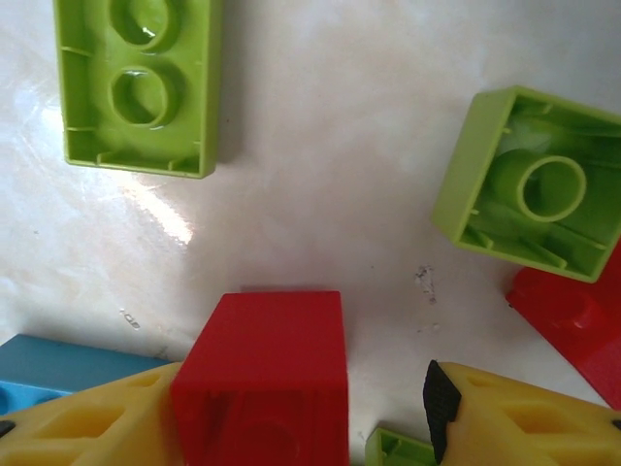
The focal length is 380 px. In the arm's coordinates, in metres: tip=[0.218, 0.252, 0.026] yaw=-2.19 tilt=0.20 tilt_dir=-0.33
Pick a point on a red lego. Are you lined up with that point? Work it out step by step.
Red lego: pixel (262, 379)
Going straight down, the gripper lands at: (313, 381)
Gap right in the image: about -0.008 m
Gap up in the image: about 0.016 m
Image right, in the arm's axes = (cos(yaw), sin(yaw)) = (cos(-2.19), sin(-2.19)) = (-0.580, -0.814)
Image up, in the arm's axes = (-sin(yaw), cos(yaw)) = (0.814, -0.580)
Move = gap right * image right + gap up * image up = -0.008 * (-0.580, -0.814) + 0.016 * (0.814, -0.580) = (0.018, -0.003) m
Goal = tip + move = (0.218, 0.252) + (0.018, -0.003) = (0.236, 0.249) m
Length of the move = sqrt(0.018^2 + (-0.003)^2) = 0.018 m
Lined up (within 0.02 m)? 0.018 < 0.02, so yes
